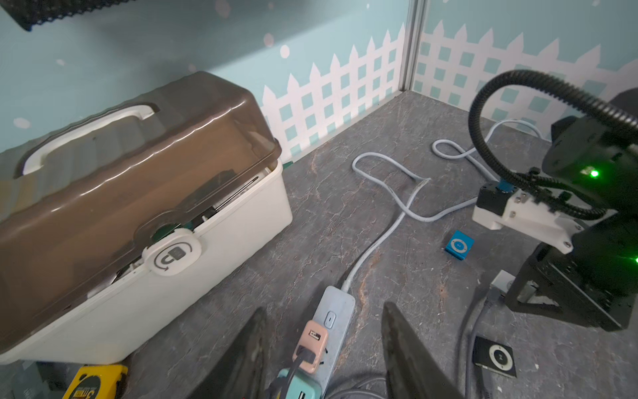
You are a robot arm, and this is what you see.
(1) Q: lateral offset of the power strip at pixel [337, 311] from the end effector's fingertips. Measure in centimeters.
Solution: Approximately 2.0 centimeters to the right.
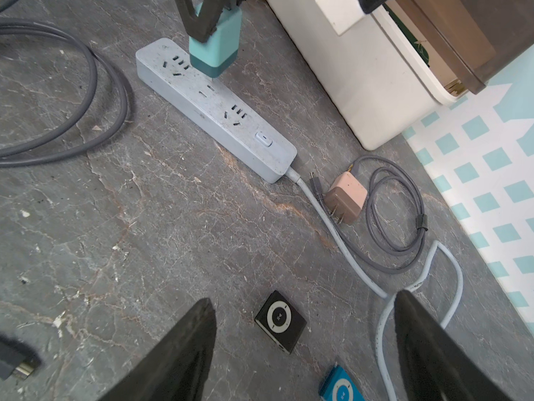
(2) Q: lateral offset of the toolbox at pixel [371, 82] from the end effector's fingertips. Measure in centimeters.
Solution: Approximately 9.0 centimeters to the right.
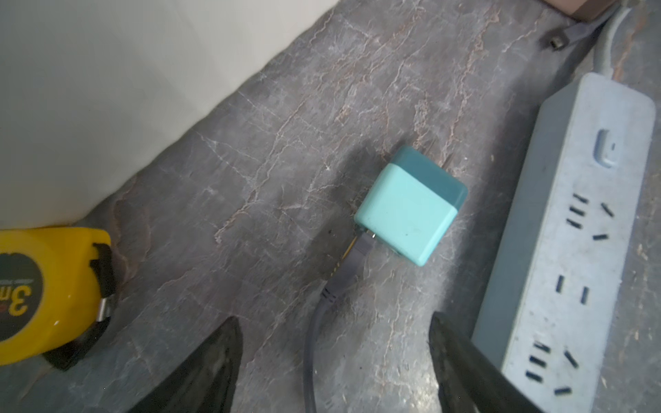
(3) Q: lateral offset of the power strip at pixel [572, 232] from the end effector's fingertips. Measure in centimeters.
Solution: Approximately 11.7 centimeters to the right.
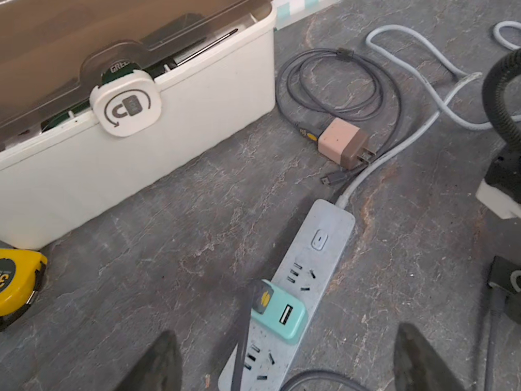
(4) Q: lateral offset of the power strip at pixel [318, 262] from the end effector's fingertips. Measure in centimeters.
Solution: Approximately 3.2 centimeters to the right.
